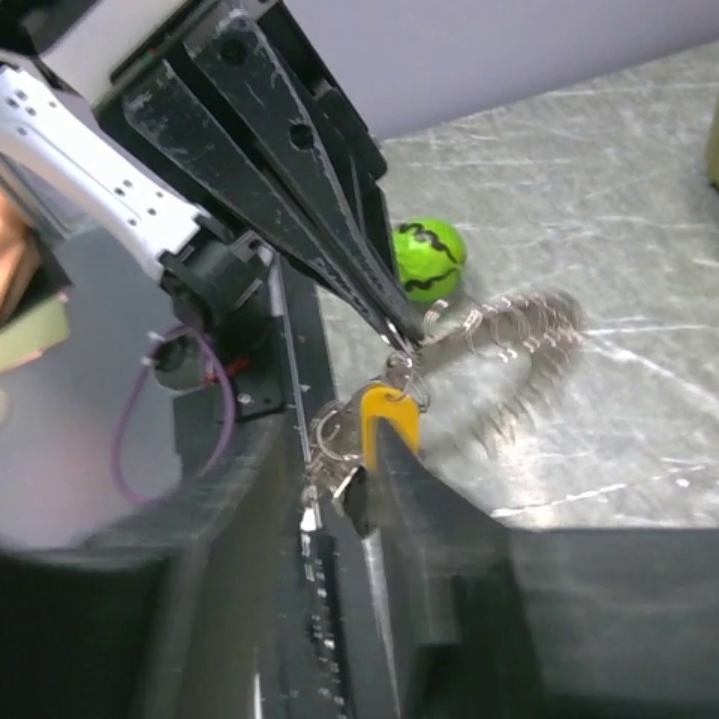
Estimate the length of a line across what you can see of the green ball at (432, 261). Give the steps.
Real size ≈ 7.5 cm
Edges: (424, 220), (440, 297)
Apparent size = √((440 − 424)² + (297 − 220)²) = 79 px
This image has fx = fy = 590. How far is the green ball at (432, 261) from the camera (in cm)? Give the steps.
Distance = focal length × real size / apparent size = 590 × 7.5 / 79 = 56.0 cm
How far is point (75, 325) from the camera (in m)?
0.70
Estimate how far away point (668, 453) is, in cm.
47.1
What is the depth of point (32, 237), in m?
0.78
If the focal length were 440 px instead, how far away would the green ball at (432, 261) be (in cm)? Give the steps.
Distance = focal length × real size / apparent size = 440 × 7.5 / 79 = 41.8 cm
